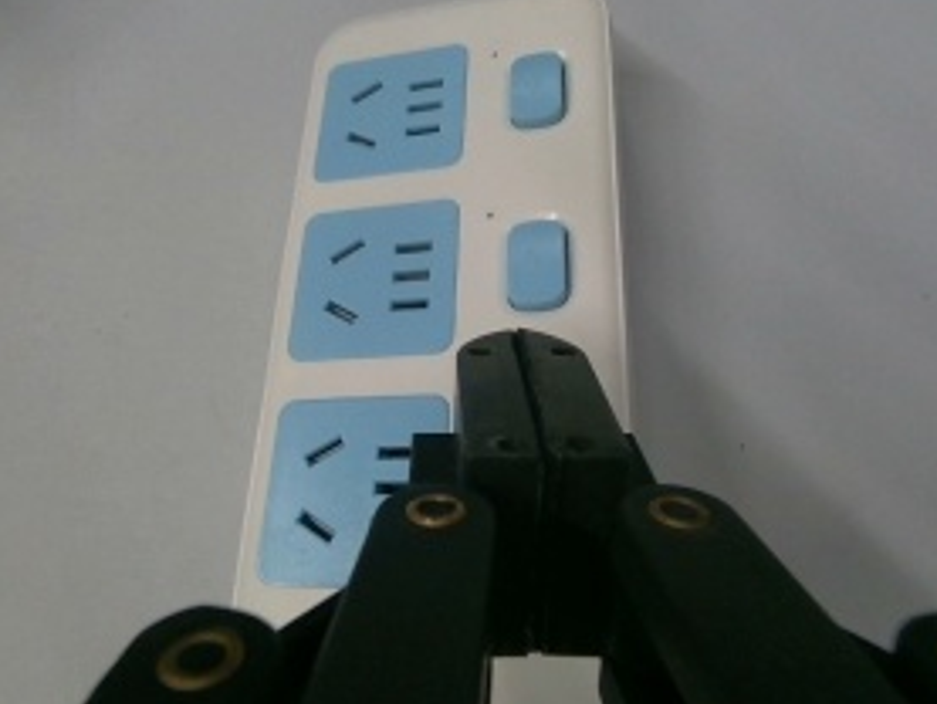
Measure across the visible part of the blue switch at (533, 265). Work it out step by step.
Actual size ≈ 1.1 cm
Opposite edges: (509, 265), (566, 265)
Apparent size = 566 − 509 = 57 px
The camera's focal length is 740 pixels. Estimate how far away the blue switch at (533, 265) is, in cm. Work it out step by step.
Depth = focal length × actual size ÷ apparent size = 740 × 1.1 ÷ 57 = 14.3 cm
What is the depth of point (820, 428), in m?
0.14
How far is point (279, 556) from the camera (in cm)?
13.0
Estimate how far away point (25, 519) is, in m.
0.18
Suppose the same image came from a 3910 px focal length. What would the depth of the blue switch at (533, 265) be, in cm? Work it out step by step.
Depth = focal length × actual size ÷ apparent size = 3910 × 1.1 ÷ 57 = 75.5 cm
